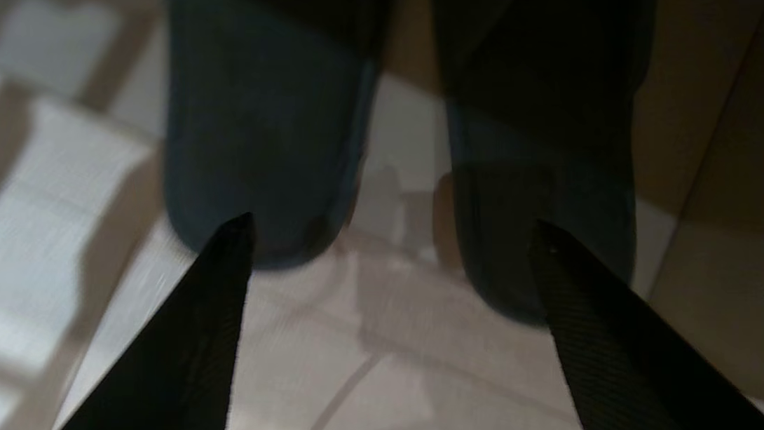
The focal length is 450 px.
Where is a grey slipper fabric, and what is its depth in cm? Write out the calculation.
Location: (275, 68)
Edge pixels: (168, 127), (364, 131)
Span in the image = sqrt((364 - 168)^2 + (131 - 127)^2) = 196 px
True span ≈ 8.0 cm
Distance = focal length * true span / span in the image = 450 * 8.0 / 196 = 18.4 cm
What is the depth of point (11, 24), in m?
0.18
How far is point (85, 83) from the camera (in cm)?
18.3
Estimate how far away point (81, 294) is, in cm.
25.7
